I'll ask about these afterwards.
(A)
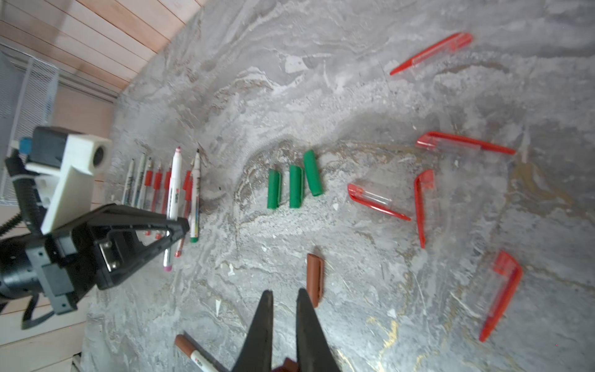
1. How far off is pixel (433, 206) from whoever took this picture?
15.1cm
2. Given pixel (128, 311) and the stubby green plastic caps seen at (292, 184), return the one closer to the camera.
the stubby green plastic caps seen at (292, 184)
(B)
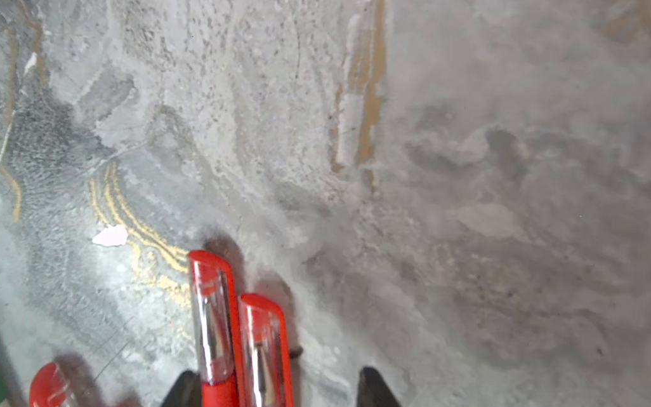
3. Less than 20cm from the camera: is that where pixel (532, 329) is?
yes
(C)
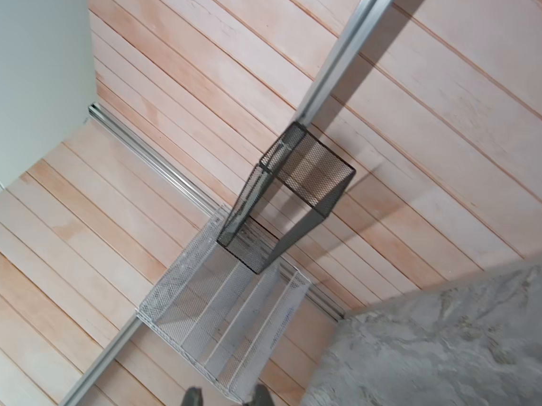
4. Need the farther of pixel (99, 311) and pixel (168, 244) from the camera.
pixel (168, 244)
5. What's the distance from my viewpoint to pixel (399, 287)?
76.5cm
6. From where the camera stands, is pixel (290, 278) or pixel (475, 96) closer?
pixel (475, 96)
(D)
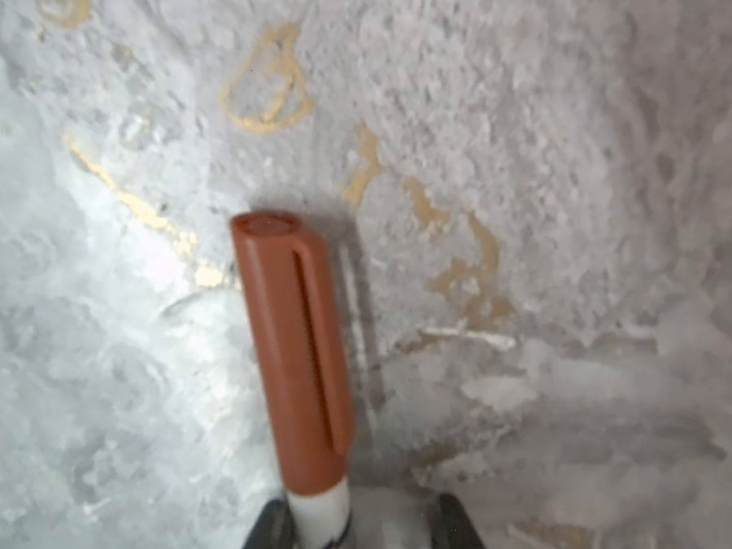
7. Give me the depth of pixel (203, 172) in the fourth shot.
8.6cm
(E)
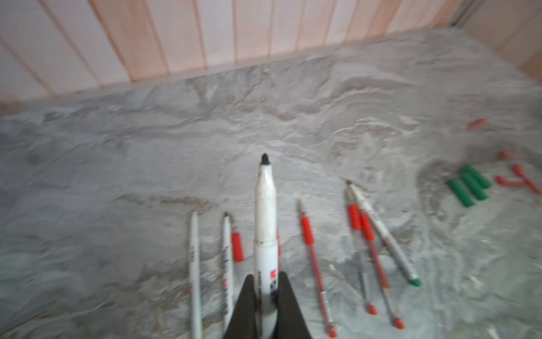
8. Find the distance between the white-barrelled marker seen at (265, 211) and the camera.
8.0cm
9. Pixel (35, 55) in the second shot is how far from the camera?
12.8cm
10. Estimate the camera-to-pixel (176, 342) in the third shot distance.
71.2cm
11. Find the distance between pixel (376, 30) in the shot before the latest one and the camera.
7.9cm
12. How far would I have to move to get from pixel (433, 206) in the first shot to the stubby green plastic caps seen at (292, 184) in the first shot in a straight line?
12.2cm
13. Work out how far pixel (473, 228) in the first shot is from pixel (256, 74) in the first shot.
28.2cm
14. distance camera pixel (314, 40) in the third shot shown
50.7cm
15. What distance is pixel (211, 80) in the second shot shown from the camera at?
12.3cm
